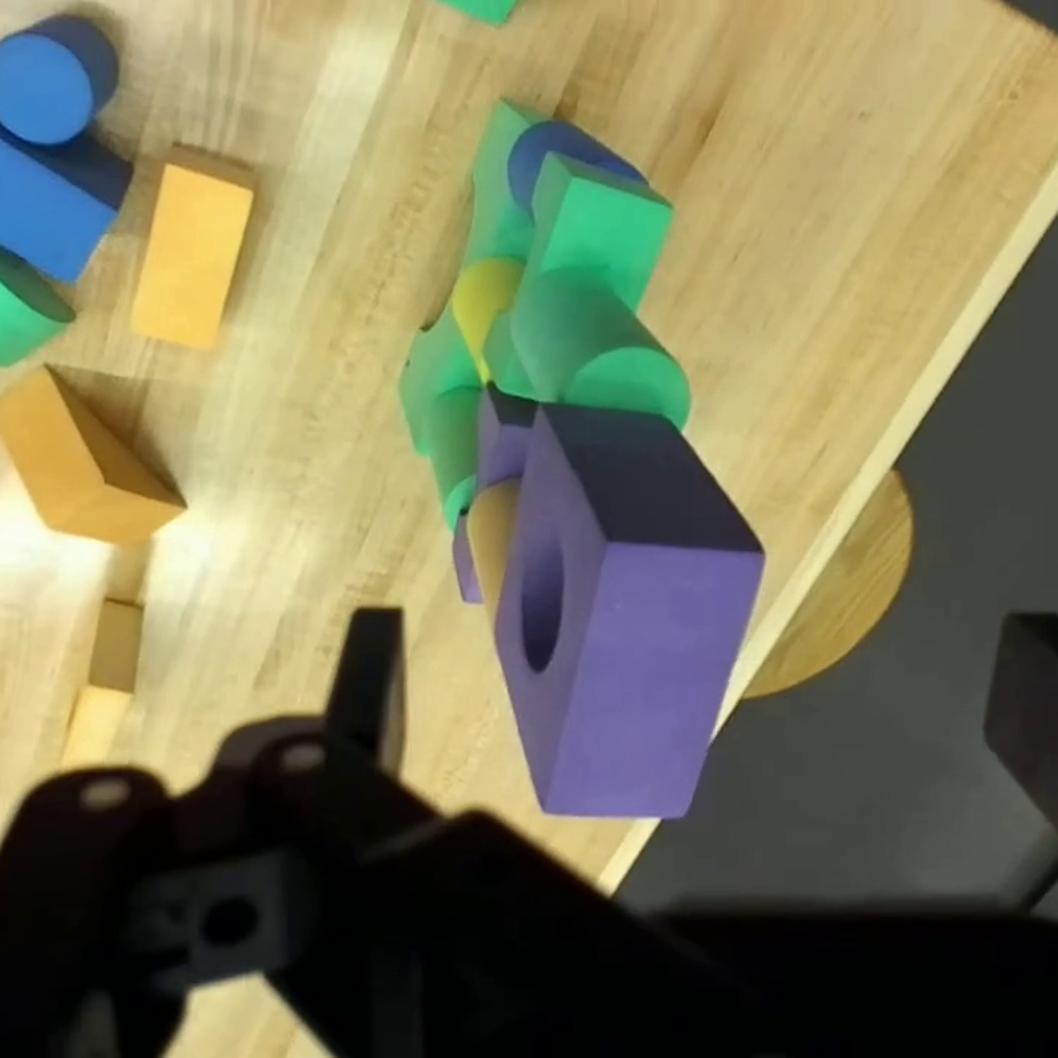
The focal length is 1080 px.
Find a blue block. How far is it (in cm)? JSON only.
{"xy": [37, 196], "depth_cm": 41.2}
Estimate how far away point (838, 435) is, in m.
0.636
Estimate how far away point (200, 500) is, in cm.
57.0
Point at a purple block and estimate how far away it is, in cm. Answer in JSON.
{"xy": [638, 556], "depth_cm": 22.3}
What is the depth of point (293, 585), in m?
0.606
